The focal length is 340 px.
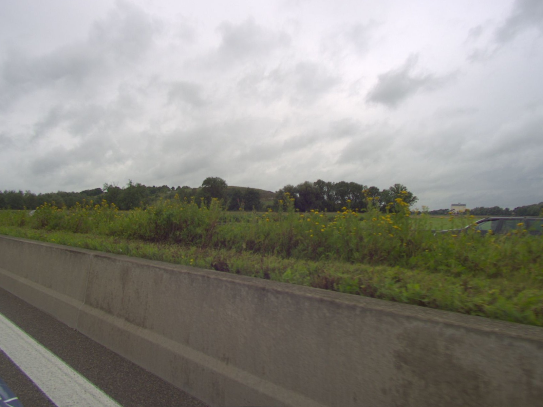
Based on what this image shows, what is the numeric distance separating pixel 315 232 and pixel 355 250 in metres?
0.59

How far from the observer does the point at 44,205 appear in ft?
34.1

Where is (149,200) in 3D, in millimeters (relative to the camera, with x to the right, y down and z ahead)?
(-2555, -51, 6963)

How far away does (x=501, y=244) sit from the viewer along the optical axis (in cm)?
340

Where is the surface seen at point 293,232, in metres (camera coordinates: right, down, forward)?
(0.30, 0.40, 4.77)

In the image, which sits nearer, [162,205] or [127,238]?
[127,238]

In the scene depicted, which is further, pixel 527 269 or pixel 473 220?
pixel 473 220

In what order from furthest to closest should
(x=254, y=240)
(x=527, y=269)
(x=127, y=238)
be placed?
(x=127, y=238) > (x=254, y=240) > (x=527, y=269)

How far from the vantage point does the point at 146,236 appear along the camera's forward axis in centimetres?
658

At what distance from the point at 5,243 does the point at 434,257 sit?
757 centimetres

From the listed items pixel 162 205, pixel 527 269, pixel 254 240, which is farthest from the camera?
pixel 162 205

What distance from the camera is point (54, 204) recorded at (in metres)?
11.6

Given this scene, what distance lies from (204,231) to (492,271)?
12.9 feet

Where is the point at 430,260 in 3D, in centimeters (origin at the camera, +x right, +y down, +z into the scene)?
(154, 54, 338)

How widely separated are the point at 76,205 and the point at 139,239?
5402 millimetres

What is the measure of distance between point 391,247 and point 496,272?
94 cm

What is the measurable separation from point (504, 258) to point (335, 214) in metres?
1.94

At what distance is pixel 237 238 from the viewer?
5.16m

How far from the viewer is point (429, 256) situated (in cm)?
374

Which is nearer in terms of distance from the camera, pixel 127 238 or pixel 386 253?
pixel 386 253

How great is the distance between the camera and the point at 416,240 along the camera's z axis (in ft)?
11.6

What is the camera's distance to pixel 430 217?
413 centimetres

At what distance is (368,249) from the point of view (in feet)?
13.3
